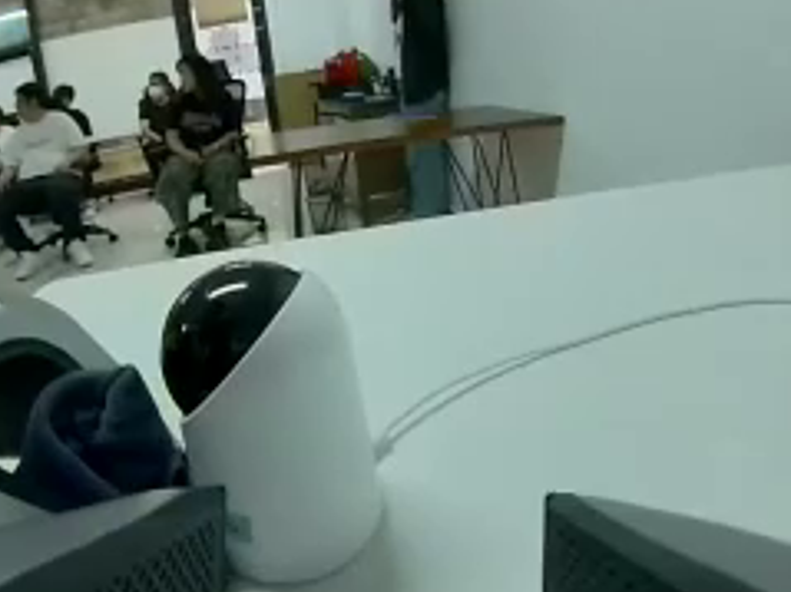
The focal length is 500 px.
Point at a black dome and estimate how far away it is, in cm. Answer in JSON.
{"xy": [216, 322], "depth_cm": 15.1}
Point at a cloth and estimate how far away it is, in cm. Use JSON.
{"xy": [100, 438], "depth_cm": 15.5}
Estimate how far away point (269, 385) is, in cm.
14.8
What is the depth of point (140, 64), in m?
4.26
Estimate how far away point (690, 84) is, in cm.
97.8
